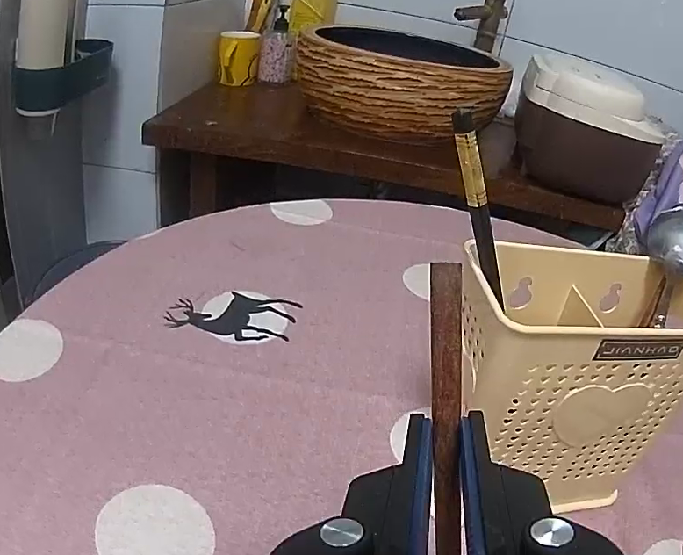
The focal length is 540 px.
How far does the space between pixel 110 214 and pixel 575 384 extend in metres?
0.963

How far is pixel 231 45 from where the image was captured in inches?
39.25

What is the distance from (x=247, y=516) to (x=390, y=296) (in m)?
0.253

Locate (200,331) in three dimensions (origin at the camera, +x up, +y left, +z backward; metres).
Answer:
(-0.041, 0.112, -0.414)

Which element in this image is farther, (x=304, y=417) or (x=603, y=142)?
(x=603, y=142)

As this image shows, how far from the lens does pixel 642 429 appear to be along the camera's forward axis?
26.0 centimetres

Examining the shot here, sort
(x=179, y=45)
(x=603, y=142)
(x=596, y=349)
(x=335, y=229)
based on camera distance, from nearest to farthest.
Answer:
(x=596, y=349) < (x=335, y=229) < (x=603, y=142) < (x=179, y=45)

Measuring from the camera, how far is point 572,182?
750mm

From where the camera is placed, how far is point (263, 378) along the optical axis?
1.242ft

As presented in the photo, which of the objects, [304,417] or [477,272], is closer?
[477,272]

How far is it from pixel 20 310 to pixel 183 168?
1.305 feet

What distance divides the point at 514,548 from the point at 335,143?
0.787 m

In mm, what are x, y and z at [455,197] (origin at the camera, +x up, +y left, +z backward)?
(126, -175, -819)

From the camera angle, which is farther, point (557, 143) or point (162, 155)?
point (162, 155)

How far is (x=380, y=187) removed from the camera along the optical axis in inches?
34.36

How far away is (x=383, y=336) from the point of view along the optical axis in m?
0.435

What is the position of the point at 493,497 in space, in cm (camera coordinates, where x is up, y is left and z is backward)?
(-3.6, -2.4, -8.0)

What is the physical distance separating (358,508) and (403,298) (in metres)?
0.405

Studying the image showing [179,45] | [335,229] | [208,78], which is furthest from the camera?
[208,78]

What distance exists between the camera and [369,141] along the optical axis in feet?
2.727

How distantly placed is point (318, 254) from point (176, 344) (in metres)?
0.183

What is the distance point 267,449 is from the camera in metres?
0.327

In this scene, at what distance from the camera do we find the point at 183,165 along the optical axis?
38.35 inches
